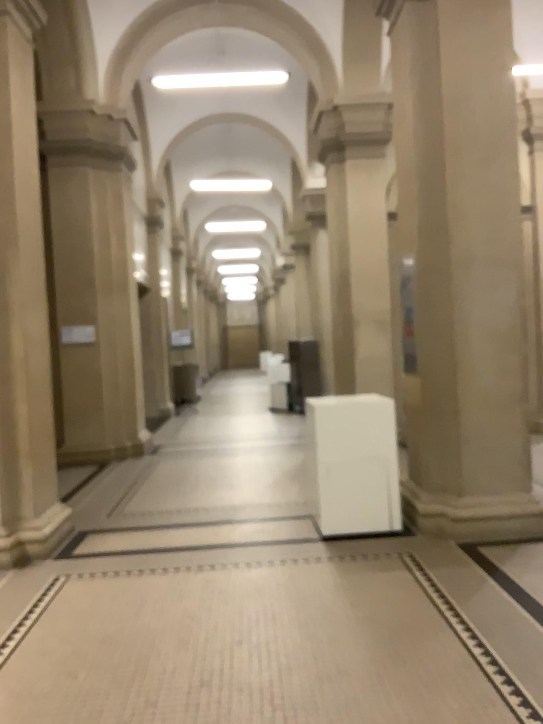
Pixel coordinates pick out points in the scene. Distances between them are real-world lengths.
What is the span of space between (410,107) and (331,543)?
10.8ft

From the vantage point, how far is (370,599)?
134 inches

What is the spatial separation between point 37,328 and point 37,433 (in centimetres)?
79

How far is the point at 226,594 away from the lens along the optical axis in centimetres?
358

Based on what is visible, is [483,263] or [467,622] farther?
[483,263]

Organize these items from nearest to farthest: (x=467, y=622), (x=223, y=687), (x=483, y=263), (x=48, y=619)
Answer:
(x=223, y=687), (x=467, y=622), (x=48, y=619), (x=483, y=263)

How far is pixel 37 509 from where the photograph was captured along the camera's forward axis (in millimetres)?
4652

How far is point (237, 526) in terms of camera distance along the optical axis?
483 centimetres

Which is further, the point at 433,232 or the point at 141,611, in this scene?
the point at 433,232

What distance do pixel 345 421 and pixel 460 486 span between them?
0.99m

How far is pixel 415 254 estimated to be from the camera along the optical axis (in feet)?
14.9

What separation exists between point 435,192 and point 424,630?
2.99 meters

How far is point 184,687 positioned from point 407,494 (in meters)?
2.55

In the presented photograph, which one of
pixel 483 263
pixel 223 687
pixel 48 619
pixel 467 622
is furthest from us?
pixel 483 263

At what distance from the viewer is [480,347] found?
4.45 meters

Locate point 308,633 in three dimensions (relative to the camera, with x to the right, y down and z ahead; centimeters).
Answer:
(18, 137, 306)

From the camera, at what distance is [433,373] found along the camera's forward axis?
452 cm

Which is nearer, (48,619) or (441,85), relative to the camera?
(48,619)

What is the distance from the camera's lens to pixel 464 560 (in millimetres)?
3930

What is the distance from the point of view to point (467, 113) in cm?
441

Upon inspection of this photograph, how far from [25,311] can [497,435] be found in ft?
11.7

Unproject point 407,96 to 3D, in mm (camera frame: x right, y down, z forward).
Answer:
(1019, -1997, 4625)

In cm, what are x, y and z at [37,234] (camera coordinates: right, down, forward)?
(-176, -93, 455)
